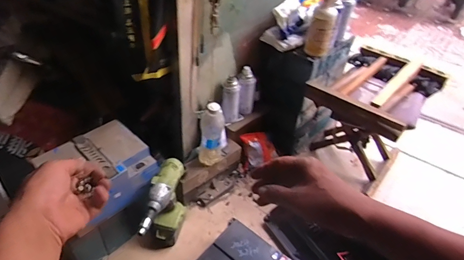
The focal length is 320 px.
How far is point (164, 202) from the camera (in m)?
0.801
